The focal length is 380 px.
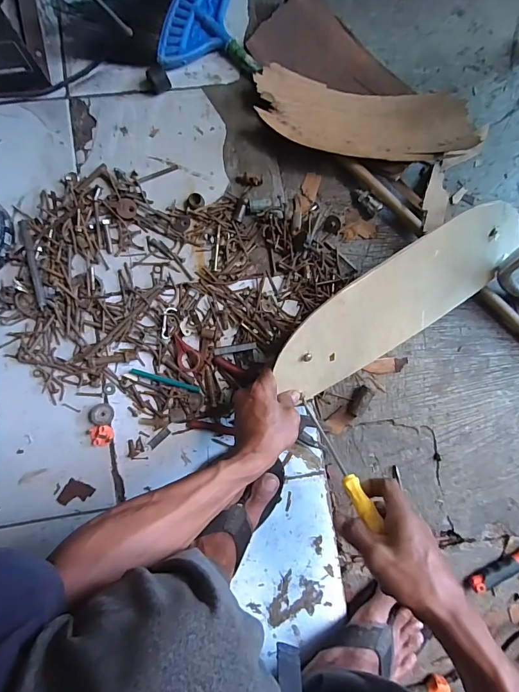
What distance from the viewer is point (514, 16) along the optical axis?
61.0cm

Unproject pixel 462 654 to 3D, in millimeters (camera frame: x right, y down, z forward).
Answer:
(166, 251, 316)

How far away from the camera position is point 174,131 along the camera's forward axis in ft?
1.86

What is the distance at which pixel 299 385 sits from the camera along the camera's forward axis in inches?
19.97

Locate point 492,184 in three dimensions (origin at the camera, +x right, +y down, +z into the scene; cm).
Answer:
(37.0, -25.7, 59.6)

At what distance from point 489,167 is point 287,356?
46.6 centimetres

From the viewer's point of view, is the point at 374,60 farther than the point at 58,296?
Yes

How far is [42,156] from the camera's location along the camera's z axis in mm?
551

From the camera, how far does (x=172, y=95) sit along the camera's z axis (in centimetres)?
56.7

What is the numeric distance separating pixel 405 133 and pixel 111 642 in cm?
66.1

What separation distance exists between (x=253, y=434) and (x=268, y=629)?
0.31 metres

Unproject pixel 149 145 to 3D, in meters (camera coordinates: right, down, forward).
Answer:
(-0.163, -0.299, 0.562)

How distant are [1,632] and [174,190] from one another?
1.705 ft

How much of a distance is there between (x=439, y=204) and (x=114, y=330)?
523mm

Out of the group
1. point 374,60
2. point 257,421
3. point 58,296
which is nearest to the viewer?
point 257,421

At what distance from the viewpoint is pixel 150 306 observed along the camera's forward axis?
1.794 ft

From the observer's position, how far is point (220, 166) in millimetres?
570

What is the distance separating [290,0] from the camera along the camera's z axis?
0.57 meters

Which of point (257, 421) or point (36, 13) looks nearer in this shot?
point (257, 421)

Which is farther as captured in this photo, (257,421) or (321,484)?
(321,484)

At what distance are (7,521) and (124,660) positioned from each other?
48.3cm

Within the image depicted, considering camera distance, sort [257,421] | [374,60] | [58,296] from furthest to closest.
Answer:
[374,60] > [58,296] > [257,421]

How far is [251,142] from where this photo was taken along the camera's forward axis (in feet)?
1.88
